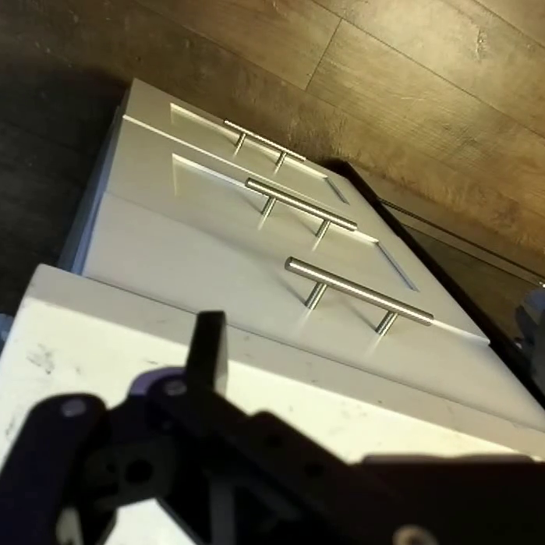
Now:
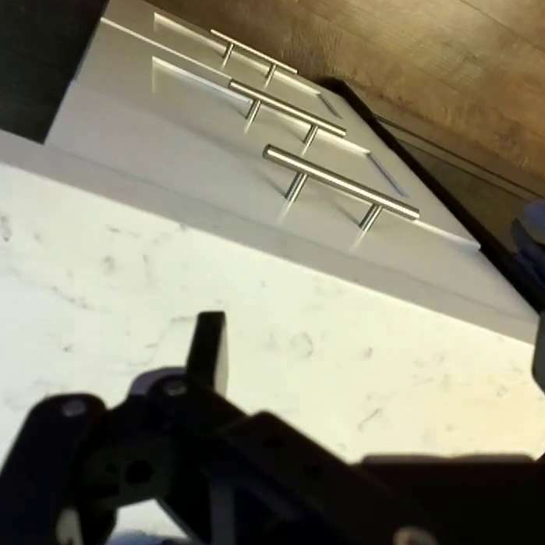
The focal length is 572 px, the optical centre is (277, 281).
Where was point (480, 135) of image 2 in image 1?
[480, 212]
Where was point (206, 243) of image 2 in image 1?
[238, 372]
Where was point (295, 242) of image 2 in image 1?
[321, 364]
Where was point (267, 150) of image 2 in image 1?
[289, 263]
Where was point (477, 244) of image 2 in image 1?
[486, 339]
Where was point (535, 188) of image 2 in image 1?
[534, 265]
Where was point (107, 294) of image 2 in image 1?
hidden
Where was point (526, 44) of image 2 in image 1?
[522, 129]
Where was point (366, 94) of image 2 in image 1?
[369, 175]
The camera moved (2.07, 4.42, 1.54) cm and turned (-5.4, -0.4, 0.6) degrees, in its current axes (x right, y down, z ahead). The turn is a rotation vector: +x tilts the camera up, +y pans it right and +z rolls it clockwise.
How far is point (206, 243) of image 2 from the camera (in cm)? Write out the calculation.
Same point in image 1: (238, 372)
Lens distortion: small
Without the rotation = (238, 372) rotated by (5.4, 0.4, -0.6) degrees = (243, 318)
Disparity in y = 318 - 243 = 75 px
Pixels from centre = 318 - 281 = 37 px
Depth = (focal length * move down - pixels from centre * move ahead) / disparity = (572 * 4.42 - 37 * 1.54) / 75 = (2528.24 - 56.98) / 75 = 2471.26 / 75 = 33.0 cm
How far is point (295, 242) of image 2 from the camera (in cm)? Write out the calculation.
Same point in image 1: (321, 364)
Lens distortion: small
Without the rotation = (321, 364) rotated by (5.4, 0.4, -0.6) degrees = (325, 309)
Disparity in y = 309 - 242 = 67 px
Pixels from centre = 309 - 281 = 28 px
Depth = (focal length * move down - pixels from centre * move ahead) / disparity = (572 * 4.42 - 28 * 1.54) / 67 = (2528.24 - 43.12) / 67 = 2485.12 / 67 = 37.1 cm
